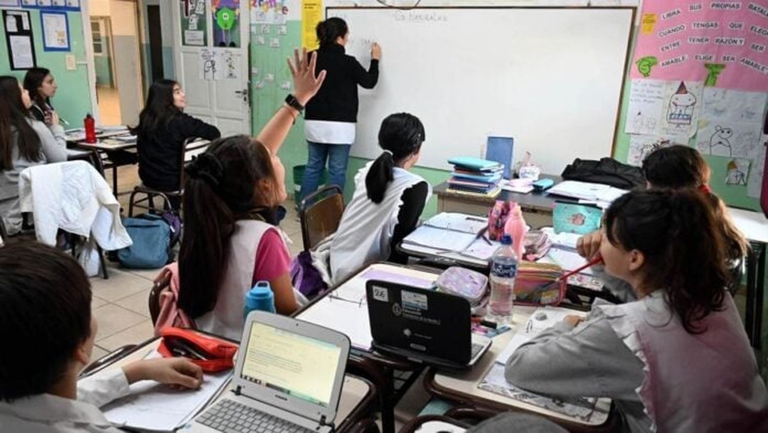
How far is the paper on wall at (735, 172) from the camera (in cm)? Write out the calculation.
Edges: (739, 158), (734, 185)
Physical size: about 16.9 cm
Size in pixels = sqrt((739 - 734)^2 + (185 - 158)^2) = 27 px
Focal length: about 570 px
Depth = focal length * physical size / size in pixels = 570 * 16.9 / 27 = 356.8 cm
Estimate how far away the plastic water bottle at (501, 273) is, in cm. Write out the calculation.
Edges: (507, 234), (497, 322)
Physical size: about 26.8 cm
Size in pixels = sqrt((507 - 497)^2 + (322 - 234)^2) = 89 px
Depth = focal length * physical size / size in pixels = 570 * 26.8 / 89 = 171.6 cm
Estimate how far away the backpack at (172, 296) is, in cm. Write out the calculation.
Edges: (168, 264), (188, 328)
Physical size: about 19.7 cm
Size in pixels = sqrt((188 - 168)^2 + (328 - 264)^2) = 67 px
Depth = focal length * physical size / size in pixels = 570 * 19.7 / 67 = 167.6 cm
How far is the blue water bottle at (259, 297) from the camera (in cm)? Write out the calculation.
Edges: (267, 281), (244, 317)
Physical size: about 11.0 cm
Size in pixels = sqrt((267 - 244)^2 + (317 - 281)^2) = 43 px
Depth = focal length * physical size / size in pixels = 570 * 11.0 / 43 = 145.8 cm
